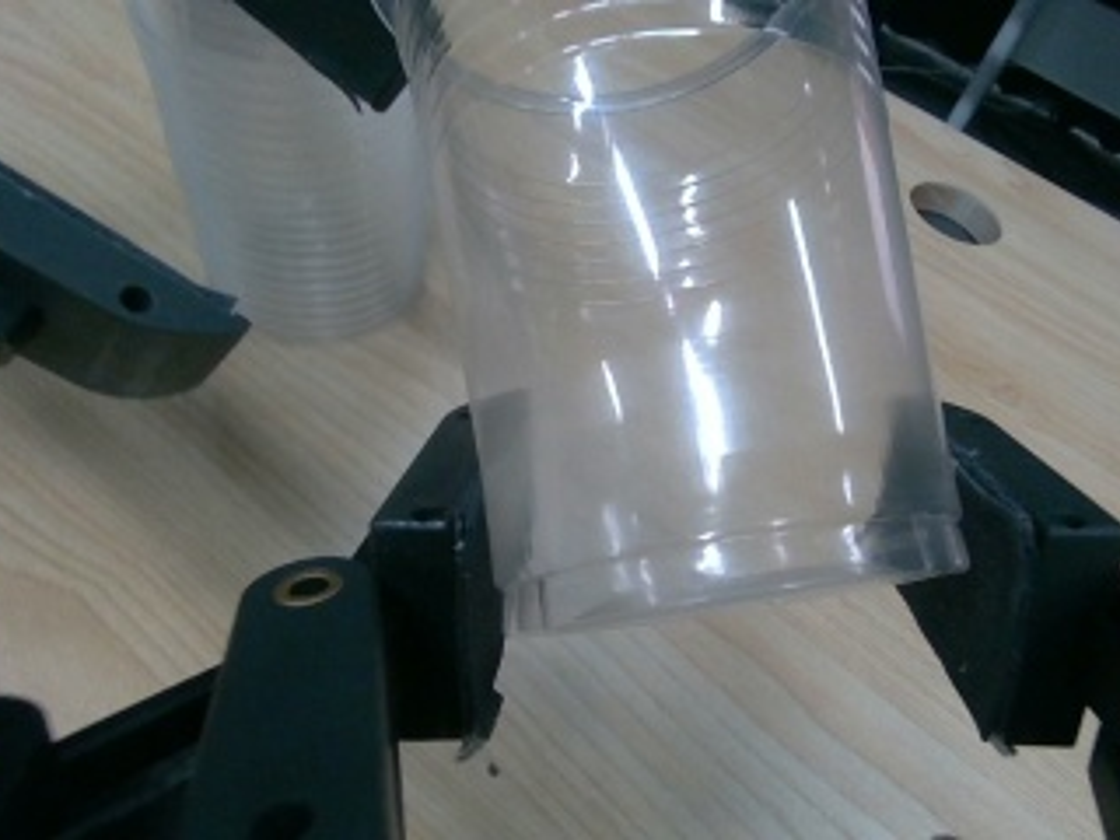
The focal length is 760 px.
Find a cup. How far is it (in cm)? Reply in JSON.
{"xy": [708, 428], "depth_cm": 7.2}
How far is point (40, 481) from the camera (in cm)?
19.9
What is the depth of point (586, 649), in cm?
20.5
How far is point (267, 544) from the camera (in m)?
0.202
